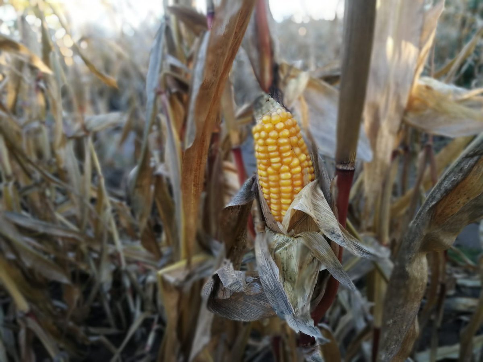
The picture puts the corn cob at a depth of 39.6 centimeters.
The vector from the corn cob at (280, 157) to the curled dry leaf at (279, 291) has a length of 10.6 centimeters.
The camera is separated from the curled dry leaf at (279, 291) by 37.8 centimeters.
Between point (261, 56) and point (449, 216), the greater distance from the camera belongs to point (261, 56).
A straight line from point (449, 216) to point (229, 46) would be 23.4 centimeters long.
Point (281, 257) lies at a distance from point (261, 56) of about 27.7 centimeters.
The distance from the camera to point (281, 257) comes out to 40.0 centimeters.
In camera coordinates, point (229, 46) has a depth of 39.5 centimeters.
